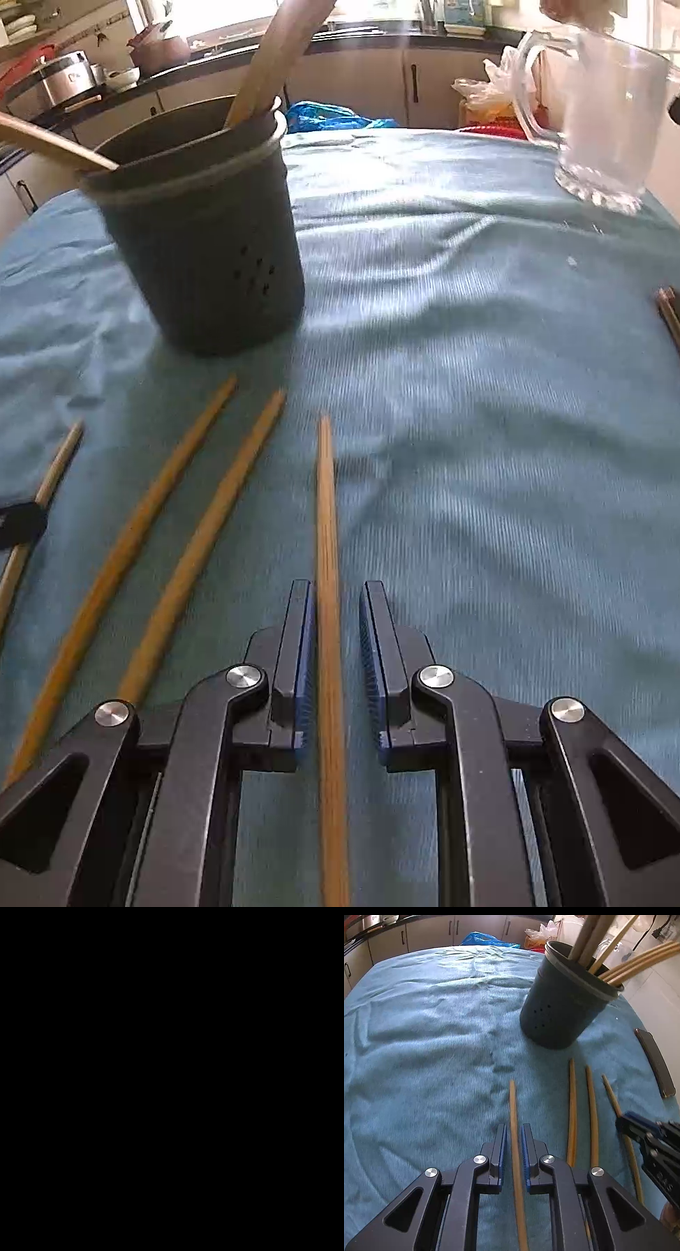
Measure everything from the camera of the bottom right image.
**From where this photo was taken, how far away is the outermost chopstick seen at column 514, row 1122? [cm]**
13.1 centimeters.

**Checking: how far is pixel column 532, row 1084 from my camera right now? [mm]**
152 millimeters.

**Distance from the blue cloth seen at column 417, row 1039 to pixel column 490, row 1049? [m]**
0.082 meters.

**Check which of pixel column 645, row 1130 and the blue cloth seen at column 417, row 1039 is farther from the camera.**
The blue cloth seen at column 417, row 1039.

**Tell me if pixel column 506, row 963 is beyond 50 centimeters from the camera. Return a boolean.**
False

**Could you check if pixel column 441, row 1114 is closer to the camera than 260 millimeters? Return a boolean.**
True

